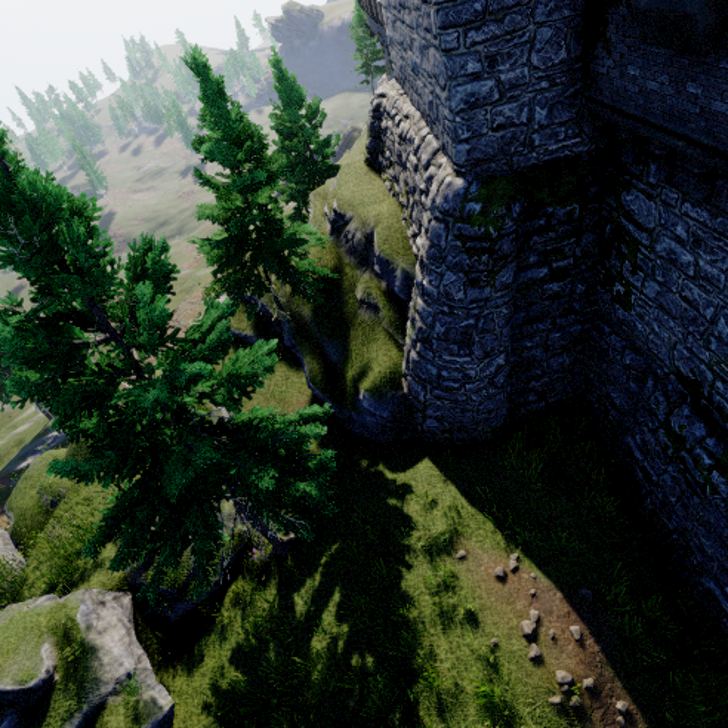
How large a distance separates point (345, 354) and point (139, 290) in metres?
10.3

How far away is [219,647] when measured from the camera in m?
13.3

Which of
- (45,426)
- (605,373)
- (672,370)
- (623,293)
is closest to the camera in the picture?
(672,370)

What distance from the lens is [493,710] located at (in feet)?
33.3

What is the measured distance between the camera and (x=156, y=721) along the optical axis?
11.7 metres

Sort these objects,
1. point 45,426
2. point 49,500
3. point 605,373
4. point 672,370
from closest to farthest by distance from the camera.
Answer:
point 672,370 → point 605,373 → point 49,500 → point 45,426

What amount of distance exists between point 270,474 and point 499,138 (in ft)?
28.8

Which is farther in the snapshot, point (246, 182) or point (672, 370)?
point (246, 182)

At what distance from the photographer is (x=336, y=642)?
12062 mm

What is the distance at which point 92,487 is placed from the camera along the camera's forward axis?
60.9ft

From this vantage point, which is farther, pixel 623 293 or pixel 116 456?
pixel 623 293

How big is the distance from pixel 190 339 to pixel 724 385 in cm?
1069

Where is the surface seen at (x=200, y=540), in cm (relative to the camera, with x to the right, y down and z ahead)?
(-289, 307, 871)

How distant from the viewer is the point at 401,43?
1382 centimetres

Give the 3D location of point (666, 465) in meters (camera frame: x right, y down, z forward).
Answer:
(7.41, 2.42, 11.82)

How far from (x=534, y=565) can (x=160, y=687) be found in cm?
949

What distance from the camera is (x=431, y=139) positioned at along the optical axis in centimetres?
1277

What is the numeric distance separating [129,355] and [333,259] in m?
11.3

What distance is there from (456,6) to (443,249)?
5094 mm

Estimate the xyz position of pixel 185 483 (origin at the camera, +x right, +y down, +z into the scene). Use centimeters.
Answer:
(-286, 187, 784)

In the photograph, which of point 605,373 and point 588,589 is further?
point 605,373

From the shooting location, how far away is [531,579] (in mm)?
11553

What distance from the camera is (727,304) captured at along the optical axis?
876 cm
